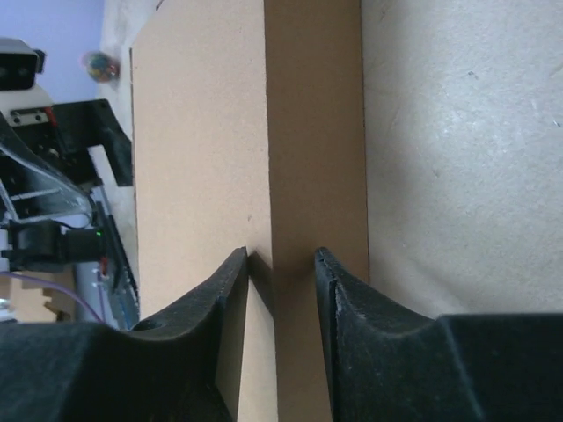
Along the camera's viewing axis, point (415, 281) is 156 millimetres out.
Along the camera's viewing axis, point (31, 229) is 546 millimetres out.
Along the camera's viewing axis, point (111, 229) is 621 millimetres out.
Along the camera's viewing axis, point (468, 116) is 135 millimetres out.
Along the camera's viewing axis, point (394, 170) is 163 millimetres out.
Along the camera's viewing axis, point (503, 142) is 126 millimetres out.
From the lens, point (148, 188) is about 254 millimetres away.
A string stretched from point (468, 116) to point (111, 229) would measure 626 millimetres.
